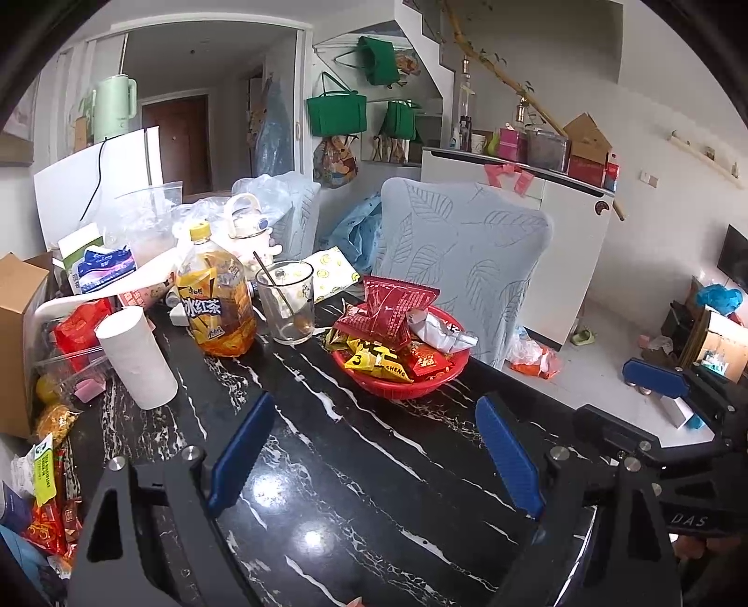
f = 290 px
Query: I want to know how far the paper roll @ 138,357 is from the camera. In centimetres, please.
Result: approx. 26.3 cm
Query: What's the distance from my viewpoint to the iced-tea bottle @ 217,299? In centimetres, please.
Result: approx. 33.6 cm
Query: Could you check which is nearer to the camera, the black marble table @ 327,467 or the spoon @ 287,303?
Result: the black marble table
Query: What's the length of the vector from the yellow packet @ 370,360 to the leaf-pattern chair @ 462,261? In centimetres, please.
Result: approx. 43.9 cm
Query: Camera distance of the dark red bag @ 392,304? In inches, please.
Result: approx. 12.9 in
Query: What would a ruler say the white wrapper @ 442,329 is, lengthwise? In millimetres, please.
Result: approx. 84 mm
